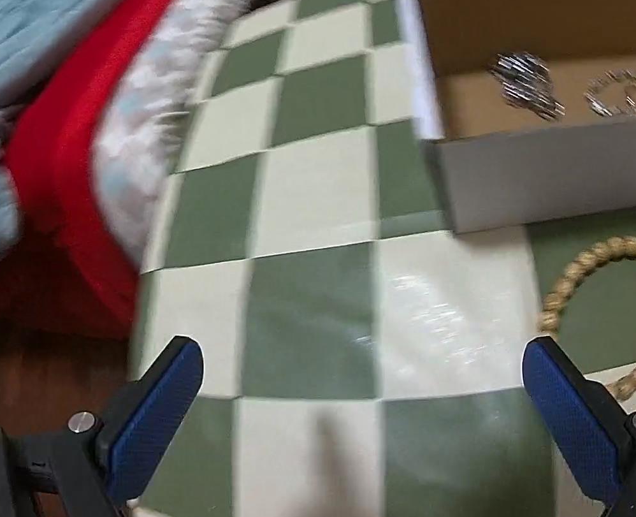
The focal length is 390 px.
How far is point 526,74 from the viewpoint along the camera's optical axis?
193 millimetres

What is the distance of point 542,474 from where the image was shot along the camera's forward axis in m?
0.125

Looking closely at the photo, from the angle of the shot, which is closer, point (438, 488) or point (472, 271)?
point (438, 488)

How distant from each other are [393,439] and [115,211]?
308 mm

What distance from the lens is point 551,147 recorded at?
11.8 cm

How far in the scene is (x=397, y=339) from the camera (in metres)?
0.175

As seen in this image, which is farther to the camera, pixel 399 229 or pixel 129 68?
pixel 129 68

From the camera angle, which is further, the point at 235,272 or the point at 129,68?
the point at 129,68

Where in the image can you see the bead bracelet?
(619, 296)

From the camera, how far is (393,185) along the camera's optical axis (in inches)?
8.21

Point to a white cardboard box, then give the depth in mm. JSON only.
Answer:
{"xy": [599, 169], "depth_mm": 125}

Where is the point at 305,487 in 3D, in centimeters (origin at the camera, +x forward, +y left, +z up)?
(16.3, 0.9, -10.9)

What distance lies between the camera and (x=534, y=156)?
12.3 centimetres

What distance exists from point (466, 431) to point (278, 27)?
36.7cm

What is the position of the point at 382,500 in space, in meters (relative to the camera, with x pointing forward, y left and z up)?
(0.148, -0.025, -0.108)

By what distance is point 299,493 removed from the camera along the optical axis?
0.163 m

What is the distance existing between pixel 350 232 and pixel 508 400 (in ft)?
0.382

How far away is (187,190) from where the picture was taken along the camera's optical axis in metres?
0.277

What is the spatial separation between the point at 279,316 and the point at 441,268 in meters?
0.087
